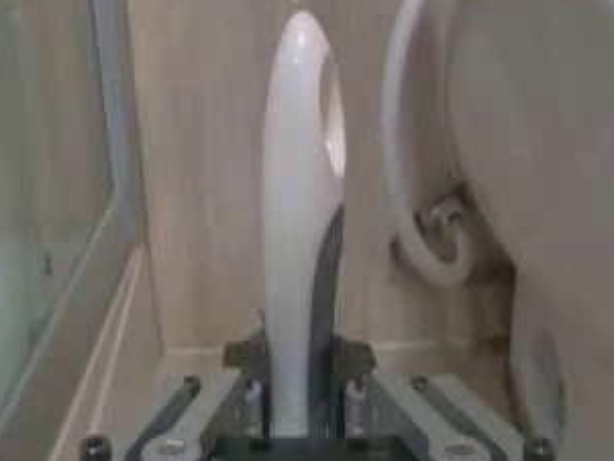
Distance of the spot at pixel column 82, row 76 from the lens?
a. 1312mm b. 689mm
b

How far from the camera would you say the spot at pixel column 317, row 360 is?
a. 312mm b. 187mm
b

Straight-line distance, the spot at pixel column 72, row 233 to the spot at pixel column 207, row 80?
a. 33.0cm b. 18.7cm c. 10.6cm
b

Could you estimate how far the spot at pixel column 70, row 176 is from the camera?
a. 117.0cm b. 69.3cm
b

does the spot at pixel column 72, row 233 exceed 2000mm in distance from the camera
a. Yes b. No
b

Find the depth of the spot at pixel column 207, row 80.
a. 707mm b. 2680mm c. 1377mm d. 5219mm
a

